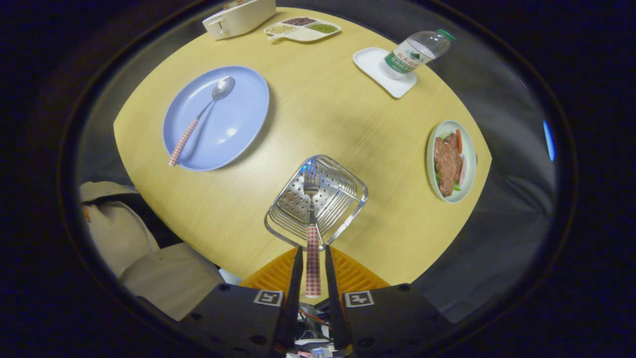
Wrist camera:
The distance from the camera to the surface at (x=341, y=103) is 254 mm.
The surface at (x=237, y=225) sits 262 mm from the camera.
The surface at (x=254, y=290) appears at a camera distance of 66 mm.
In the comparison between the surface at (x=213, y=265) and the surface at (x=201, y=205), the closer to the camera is the surface at (x=201, y=205).
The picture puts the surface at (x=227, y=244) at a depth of 265 mm.
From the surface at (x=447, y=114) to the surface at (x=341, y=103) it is 303 mm.
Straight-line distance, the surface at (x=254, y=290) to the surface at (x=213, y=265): 355 mm.
